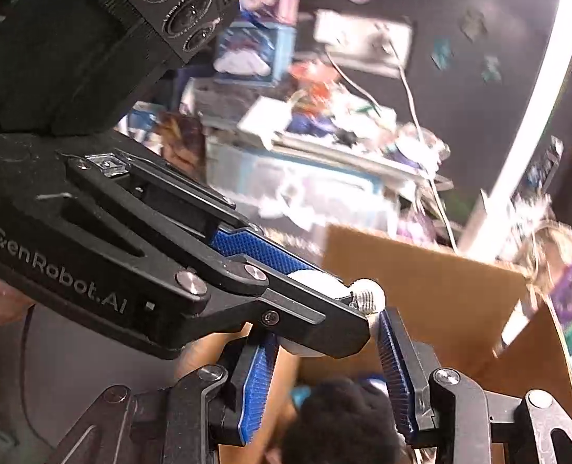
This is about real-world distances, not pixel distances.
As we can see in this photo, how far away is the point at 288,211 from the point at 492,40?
0.404m

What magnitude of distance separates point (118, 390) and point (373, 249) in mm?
168

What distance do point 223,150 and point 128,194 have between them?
37.6cm

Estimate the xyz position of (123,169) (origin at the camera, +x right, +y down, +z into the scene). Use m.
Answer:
(-0.063, -0.024, 0.111)

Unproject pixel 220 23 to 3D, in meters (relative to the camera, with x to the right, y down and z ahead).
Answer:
(-0.033, -0.095, 0.124)

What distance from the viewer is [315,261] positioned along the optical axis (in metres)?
0.373

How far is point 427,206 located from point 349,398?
38.4 cm

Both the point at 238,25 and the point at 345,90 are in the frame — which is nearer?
the point at 238,25

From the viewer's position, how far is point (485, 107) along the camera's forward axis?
40.8 cm

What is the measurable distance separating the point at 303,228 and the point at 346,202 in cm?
5.8

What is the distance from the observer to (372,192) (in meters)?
0.381

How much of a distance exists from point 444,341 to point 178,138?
1.466 feet

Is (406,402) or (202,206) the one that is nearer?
(406,402)

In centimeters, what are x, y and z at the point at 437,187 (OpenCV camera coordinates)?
(25.3, -7.7, 49.7)

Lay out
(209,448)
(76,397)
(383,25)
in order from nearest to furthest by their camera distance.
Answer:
(209,448)
(76,397)
(383,25)

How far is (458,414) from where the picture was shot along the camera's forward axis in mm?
58

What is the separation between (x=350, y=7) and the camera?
0.418m

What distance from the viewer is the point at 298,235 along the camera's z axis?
377 millimetres

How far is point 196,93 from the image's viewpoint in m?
0.433

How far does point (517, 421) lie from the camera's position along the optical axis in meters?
0.057

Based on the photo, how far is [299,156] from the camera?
393 millimetres

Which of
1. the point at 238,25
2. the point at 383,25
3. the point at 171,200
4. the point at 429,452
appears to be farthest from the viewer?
the point at 383,25

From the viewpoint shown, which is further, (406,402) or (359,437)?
(359,437)
